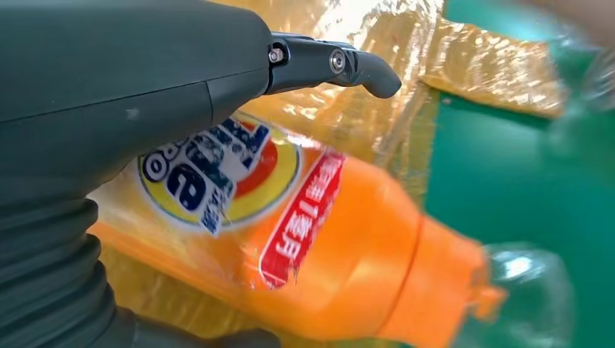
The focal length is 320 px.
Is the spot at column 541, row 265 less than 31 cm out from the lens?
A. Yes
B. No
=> A.
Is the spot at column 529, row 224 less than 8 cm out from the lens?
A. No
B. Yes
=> A.
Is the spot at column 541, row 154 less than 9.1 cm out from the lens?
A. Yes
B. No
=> B.
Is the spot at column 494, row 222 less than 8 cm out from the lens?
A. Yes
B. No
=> B.
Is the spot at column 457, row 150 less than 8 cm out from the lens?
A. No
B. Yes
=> A.
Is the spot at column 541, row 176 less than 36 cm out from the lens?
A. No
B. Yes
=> B.
